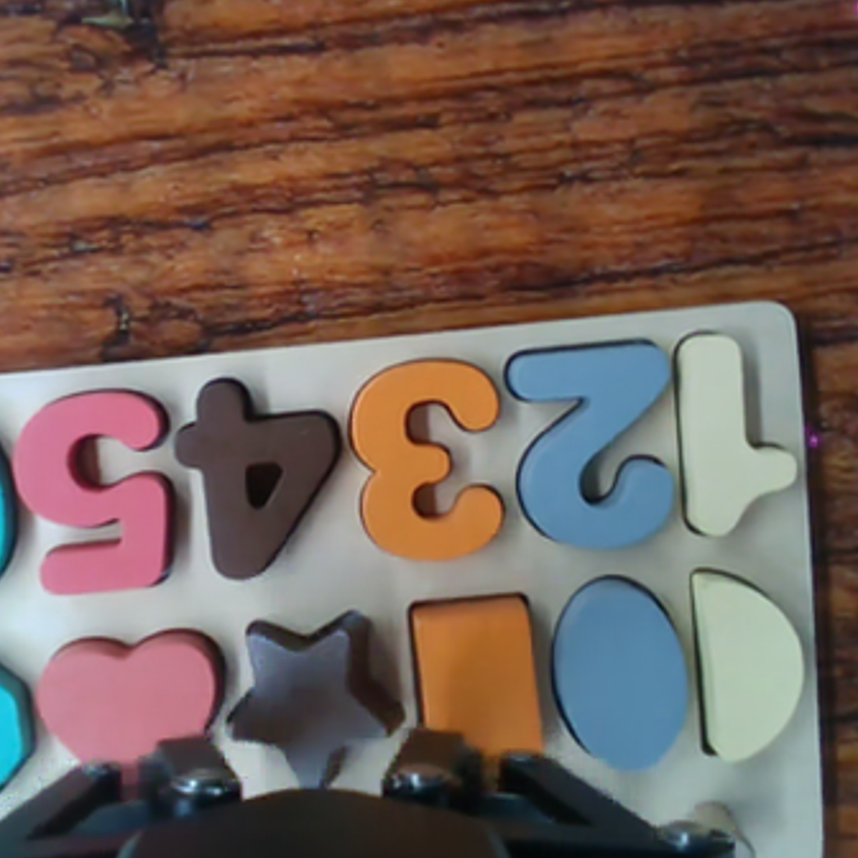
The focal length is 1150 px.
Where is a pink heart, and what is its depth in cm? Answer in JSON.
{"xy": [126, 698], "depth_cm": 26.0}
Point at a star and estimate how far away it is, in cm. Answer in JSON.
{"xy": [317, 706], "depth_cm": 25.7}
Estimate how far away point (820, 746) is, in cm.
28.2
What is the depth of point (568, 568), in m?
0.263
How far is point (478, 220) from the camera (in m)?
0.271
